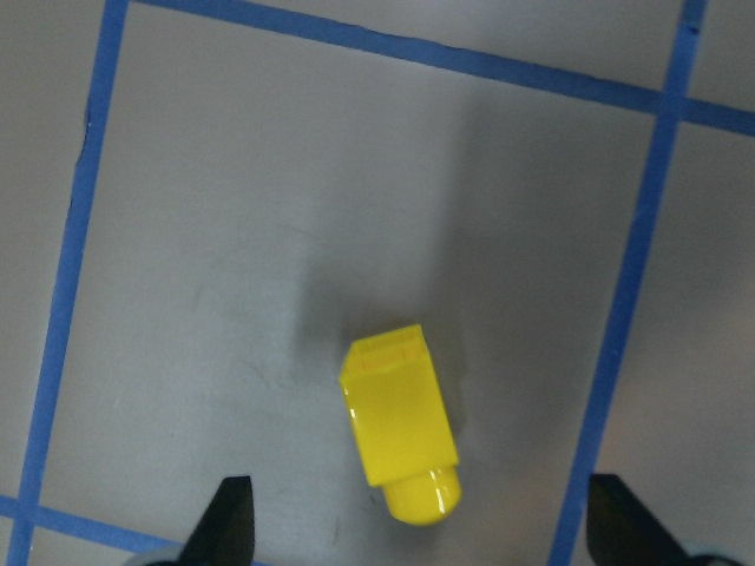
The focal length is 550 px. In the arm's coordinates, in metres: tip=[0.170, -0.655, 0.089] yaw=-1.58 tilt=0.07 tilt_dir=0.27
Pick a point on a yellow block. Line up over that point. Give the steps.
Yellow block: at (389, 382)
Where the gripper would land: (419, 454)
Error right in the image ~ -0.009 m
Error up in the image ~ 0.024 m
Image right, in the arm's axes = (cos(yaw), sin(yaw)) = (cos(-1.58), sin(-1.58)) = (-0.009, -1.000)
Image up, in the arm's axes = (-sin(yaw), cos(yaw)) = (1.000, -0.009)
Move = error right * image right + error up * image up = -0.009 * (-0.009, -1.000) + 0.024 * (1.000, -0.009) = (0.024, 0.009) m
Goal = tip + move = (0.170, -0.655) + (0.024, 0.009) = (0.194, -0.646) m
Distance to move = sqrt(0.024**2 + 0.009**2) = 0.026 m
Lined up before moving (within 0.02 m)? 0.026 >= 0.02, so no
